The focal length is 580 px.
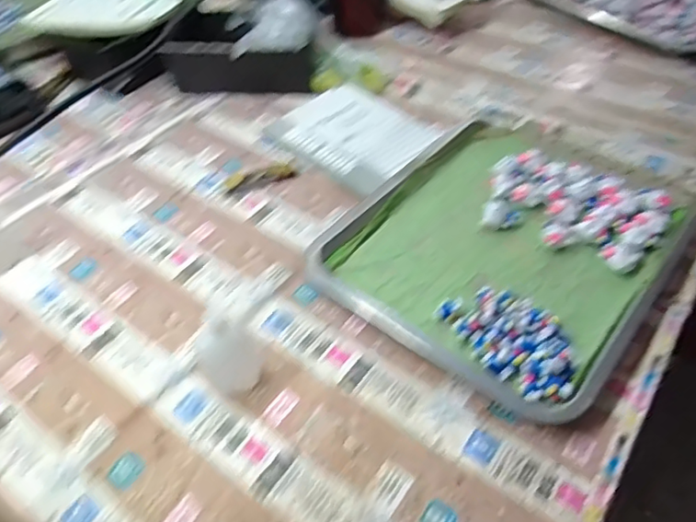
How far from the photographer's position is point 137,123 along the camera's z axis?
70.5cm

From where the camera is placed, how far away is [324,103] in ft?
2.26

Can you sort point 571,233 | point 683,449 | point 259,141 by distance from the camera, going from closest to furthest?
point 571,233 < point 259,141 < point 683,449

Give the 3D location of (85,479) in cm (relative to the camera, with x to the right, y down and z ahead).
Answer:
(-17.6, 14.5, 40.3)

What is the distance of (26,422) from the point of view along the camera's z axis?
0.44 m

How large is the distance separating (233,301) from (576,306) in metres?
0.29

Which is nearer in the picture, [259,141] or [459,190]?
[459,190]

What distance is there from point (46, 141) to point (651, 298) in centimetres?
66.3

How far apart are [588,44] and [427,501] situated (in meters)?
0.60

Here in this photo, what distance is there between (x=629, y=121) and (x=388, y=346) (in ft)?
1.24

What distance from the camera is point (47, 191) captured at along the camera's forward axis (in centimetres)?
60.8

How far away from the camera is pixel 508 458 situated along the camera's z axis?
1.317 ft

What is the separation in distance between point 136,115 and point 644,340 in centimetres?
61.0

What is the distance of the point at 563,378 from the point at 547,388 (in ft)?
0.05

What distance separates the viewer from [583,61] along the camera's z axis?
69.9 cm

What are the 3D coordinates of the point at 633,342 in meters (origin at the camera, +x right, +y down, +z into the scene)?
(0.222, 0.063, 0.447)

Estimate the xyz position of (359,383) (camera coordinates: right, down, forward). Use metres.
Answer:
(0.009, 0.093, 0.448)

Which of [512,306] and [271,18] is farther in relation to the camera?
[271,18]

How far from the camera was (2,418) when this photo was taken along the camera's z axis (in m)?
0.44

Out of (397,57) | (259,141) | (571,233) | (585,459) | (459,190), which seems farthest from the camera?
(397,57)

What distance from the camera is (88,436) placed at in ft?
1.39

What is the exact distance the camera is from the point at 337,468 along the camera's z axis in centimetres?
40.3

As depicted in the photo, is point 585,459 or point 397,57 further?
point 397,57
